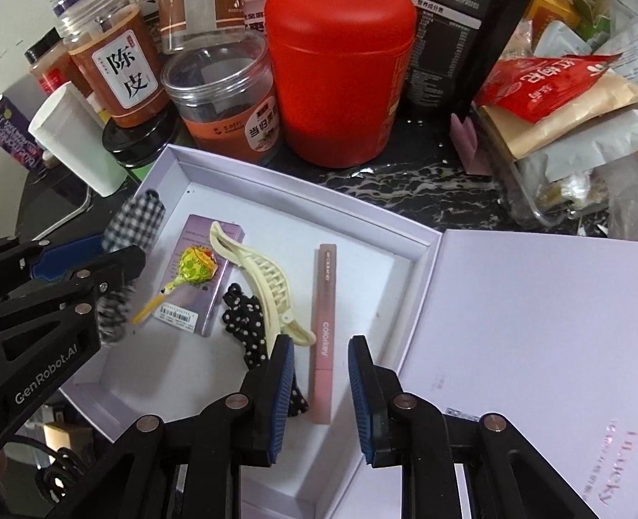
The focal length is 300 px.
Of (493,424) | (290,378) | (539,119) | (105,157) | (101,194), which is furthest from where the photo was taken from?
(101,194)

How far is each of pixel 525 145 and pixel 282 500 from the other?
1.066 feet

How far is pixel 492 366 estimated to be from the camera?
119mm

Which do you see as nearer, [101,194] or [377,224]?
[377,224]

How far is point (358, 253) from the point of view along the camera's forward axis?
0.231 meters

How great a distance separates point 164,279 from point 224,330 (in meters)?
0.063

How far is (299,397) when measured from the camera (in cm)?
18.4

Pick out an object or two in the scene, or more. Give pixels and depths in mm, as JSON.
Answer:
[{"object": "yellow-green wrapped lollipop", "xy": [191, 266], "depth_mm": 193}, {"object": "pink lip-gloss tube", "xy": [322, 332], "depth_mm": 203}, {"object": "cream plastic toothed hair clip", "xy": [261, 276], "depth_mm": 203}, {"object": "black polka-dot scrunchie", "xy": [249, 322], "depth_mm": 198}]

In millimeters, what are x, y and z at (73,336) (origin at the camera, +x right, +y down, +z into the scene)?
(-82, 25, 72)

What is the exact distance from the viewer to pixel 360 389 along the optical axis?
0.273 feet

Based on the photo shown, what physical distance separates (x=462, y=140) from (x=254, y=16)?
207mm

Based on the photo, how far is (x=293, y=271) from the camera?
0.751 feet

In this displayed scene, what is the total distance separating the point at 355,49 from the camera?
0.456 ft

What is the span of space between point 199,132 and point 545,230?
30.6cm

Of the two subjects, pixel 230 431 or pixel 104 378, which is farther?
pixel 104 378

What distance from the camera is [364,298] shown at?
221 millimetres

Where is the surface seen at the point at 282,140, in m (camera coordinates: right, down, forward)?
(-0.034, -0.113, 0.267)

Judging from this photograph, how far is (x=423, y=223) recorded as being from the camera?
0.243m
